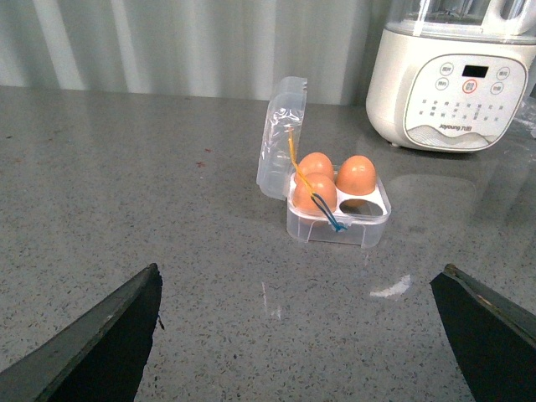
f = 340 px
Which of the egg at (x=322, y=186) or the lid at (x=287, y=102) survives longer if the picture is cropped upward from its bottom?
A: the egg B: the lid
B
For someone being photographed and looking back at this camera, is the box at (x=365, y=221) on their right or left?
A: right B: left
B
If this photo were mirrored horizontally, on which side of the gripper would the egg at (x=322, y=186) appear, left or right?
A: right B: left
B
